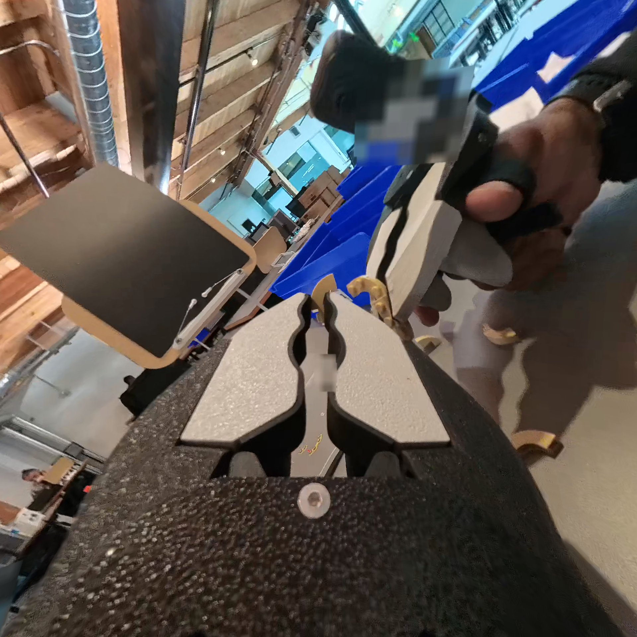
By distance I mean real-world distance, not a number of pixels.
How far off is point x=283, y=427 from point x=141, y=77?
Measured in 3D, the distance from point x=141, y=77 to point x=283, y=427 is 3.61 meters.
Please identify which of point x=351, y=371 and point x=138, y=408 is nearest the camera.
Between point x=351, y=371 and point x=138, y=408, the one that comes first in depth is point x=351, y=371.
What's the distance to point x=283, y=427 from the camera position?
The camera sees point x=283, y=427 at a depth of 0.07 meters.
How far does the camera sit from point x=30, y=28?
In camera coordinates, point x=30, y=28 has a depth of 2.20 meters.
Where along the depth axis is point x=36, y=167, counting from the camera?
The camera's distance to point x=36, y=167 comes out to 3.09 meters.
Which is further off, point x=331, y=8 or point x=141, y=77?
Out of point x=331, y=8 and point x=141, y=77, the one further from the camera is point x=331, y=8.
